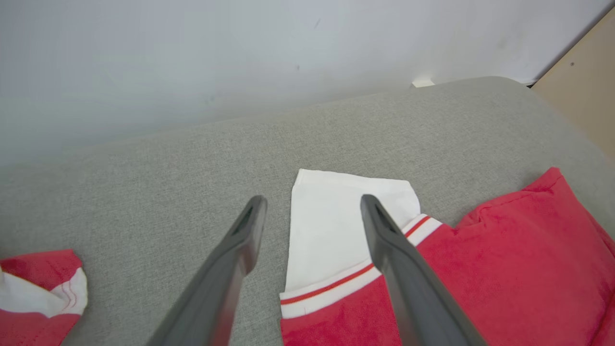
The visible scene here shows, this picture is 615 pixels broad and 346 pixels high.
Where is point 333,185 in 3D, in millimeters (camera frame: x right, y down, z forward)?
(26, 1, 234)

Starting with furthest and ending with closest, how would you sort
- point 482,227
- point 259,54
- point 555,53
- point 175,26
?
point 555,53
point 259,54
point 175,26
point 482,227

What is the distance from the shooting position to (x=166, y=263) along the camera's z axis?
180 mm

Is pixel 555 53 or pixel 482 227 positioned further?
pixel 555 53

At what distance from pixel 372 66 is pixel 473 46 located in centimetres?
37.6

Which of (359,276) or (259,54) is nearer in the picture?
(359,276)

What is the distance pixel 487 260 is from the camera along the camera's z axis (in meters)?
0.21

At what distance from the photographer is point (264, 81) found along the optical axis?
511 mm

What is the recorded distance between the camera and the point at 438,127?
0.33 m

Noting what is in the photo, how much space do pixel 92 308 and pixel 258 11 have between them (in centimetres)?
45.9

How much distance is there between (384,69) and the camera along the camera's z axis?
0.63 metres

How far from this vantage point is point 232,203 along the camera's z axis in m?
0.22

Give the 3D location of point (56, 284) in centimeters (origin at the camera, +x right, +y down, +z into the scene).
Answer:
(-17.9, 7.2, 15.7)

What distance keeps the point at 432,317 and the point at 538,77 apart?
1543 millimetres

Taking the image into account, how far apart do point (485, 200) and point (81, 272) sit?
38.3cm

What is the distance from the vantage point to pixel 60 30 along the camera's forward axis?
0.991 ft

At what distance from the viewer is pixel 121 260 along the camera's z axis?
0.579ft

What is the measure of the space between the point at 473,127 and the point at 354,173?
0.23 meters

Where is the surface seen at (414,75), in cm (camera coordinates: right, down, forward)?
(32.9, -33.4, 70.7)

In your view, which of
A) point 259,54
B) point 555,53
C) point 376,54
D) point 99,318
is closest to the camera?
point 99,318

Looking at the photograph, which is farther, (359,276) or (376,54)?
(376,54)

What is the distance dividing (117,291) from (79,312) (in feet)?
0.08

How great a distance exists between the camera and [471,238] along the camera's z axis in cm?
22.0
